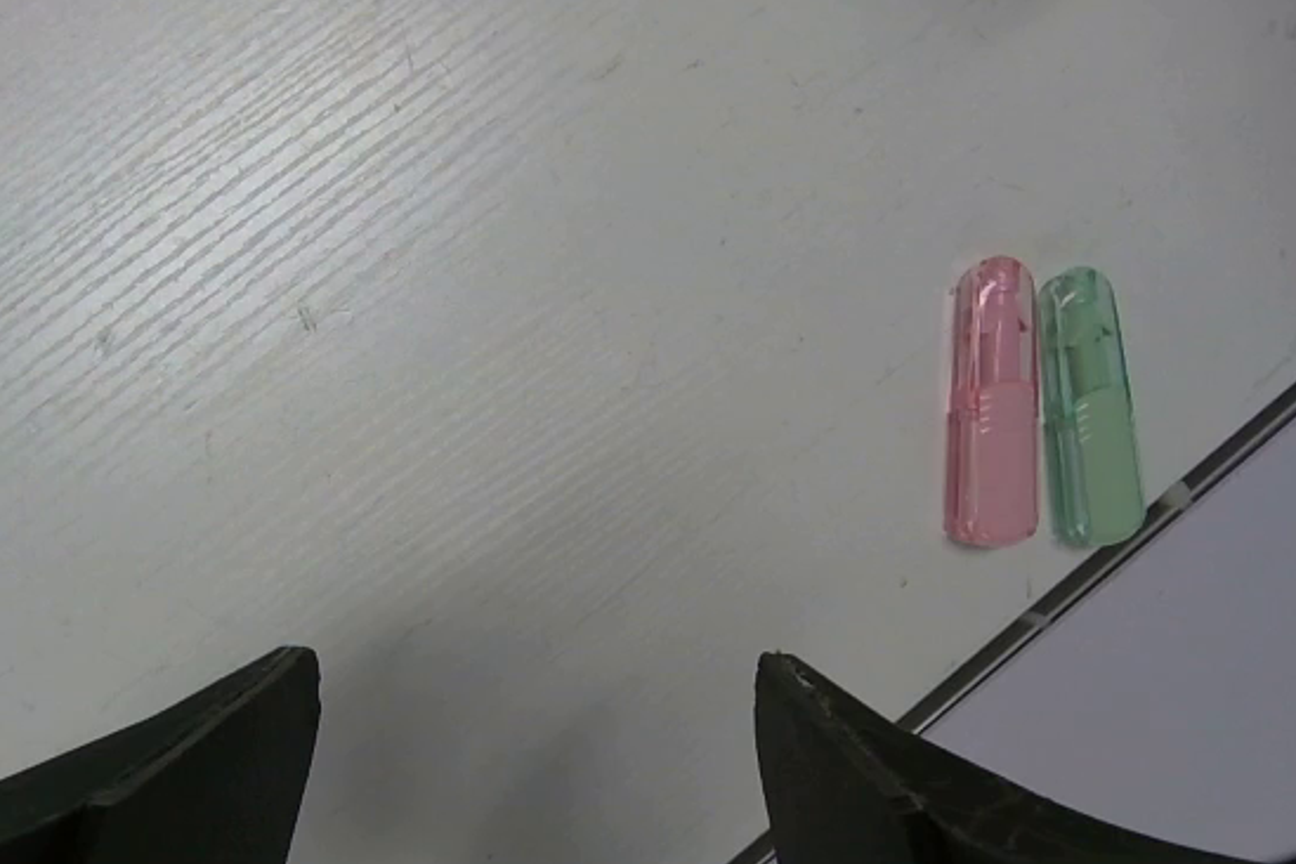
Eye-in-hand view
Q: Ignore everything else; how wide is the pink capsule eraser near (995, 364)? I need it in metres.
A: Approximately 0.025 m.
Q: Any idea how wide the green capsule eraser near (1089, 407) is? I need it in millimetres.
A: Approximately 26 mm.
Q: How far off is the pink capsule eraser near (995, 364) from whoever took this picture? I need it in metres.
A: Approximately 0.272 m.
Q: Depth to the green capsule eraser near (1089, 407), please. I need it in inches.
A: Approximately 11.0 in.
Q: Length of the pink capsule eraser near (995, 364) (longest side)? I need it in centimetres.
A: Approximately 8.4 cm.
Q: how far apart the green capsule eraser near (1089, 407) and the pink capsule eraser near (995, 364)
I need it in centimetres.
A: Approximately 3.6 cm.
